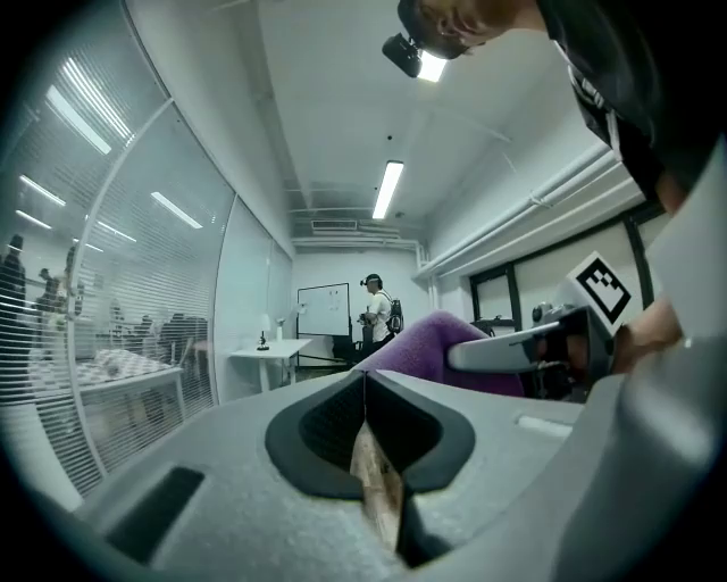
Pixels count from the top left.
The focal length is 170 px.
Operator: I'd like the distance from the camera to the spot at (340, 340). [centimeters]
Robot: 334.0
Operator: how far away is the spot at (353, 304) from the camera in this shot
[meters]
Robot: 3.833
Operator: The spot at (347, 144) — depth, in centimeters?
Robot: 205.3
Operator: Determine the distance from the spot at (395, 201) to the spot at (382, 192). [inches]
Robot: 42.0
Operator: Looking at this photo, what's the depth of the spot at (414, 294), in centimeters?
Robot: 409.6
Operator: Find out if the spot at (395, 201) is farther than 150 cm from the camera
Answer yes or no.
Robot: yes
